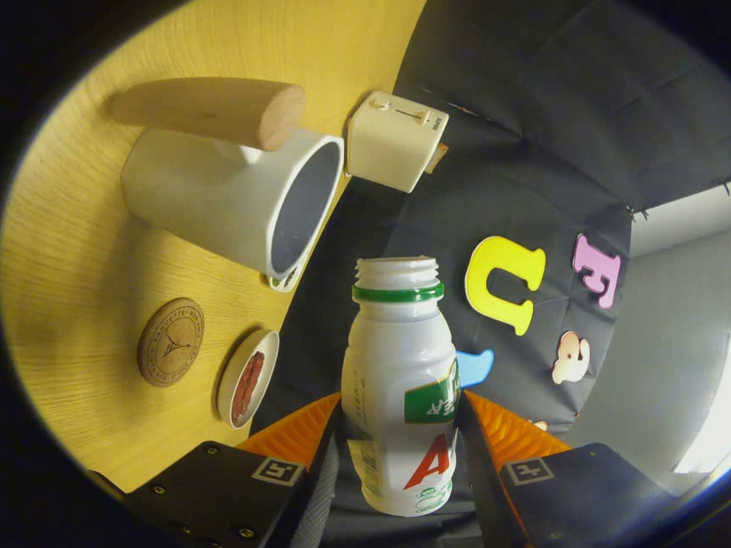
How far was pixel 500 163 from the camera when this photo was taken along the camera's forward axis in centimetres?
94.4

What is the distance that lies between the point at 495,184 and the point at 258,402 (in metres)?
1.070

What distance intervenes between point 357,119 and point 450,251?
0.553 m

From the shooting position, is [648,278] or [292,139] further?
[648,278]

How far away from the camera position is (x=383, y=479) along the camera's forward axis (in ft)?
0.328

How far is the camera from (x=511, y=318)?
34.03 inches

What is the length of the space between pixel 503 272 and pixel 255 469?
0.975 meters

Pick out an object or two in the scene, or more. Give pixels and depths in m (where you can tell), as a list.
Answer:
- desk (77, 249)
- small dish (247, 377)
- fat wooden handle (213, 111): 0.056 m
- coaster (171, 341)
- bottle (400, 386): 0.099 m
- cup (235, 198): 0.108 m

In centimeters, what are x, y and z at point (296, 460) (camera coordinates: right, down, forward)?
(-2.8, 7.5, 7.7)

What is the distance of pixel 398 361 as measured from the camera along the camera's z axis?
10.1 cm

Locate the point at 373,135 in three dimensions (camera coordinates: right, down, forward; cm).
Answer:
(0.6, -34.0, 53.2)

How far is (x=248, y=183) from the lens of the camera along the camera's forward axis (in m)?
0.106

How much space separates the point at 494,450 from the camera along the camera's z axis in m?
0.073

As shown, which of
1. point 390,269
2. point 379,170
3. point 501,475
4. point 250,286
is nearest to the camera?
point 501,475

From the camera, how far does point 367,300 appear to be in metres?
0.108

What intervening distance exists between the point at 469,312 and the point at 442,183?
0.517 metres

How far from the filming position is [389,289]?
4.10 inches

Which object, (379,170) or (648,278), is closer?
(379,170)
